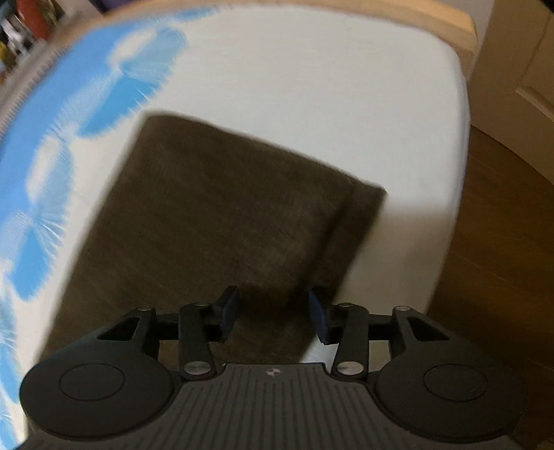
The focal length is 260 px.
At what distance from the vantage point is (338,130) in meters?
0.206

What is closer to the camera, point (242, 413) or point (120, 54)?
point (242, 413)

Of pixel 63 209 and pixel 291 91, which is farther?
pixel 63 209

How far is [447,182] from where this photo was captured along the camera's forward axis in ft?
0.572

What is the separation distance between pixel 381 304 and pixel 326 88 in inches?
7.87

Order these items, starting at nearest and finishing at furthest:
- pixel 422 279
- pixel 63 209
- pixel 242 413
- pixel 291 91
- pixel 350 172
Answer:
pixel 242 413
pixel 422 279
pixel 350 172
pixel 291 91
pixel 63 209

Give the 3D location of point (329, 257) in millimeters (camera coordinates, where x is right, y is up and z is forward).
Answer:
(36, -16, 172)

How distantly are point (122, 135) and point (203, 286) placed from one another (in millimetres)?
240

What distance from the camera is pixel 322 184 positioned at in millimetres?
177

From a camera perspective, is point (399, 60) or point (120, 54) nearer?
point (399, 60)

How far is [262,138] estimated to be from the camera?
219 mm

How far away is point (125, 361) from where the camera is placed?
0.178 feet

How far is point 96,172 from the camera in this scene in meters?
0.271

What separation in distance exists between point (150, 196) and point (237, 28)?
28.1cm

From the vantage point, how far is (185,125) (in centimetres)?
21.3

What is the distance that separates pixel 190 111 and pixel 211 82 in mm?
46

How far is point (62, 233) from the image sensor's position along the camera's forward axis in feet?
0.856

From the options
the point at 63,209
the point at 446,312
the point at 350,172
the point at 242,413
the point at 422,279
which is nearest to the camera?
the point at 242,413

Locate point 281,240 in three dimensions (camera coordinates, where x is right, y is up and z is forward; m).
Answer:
(0.003, -0.004, 0.177)

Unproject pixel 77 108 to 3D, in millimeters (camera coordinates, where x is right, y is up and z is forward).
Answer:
(-387, 245, 348)

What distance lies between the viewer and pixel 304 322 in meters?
0.165

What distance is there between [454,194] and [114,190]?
31.9cm

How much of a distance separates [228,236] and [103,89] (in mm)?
409
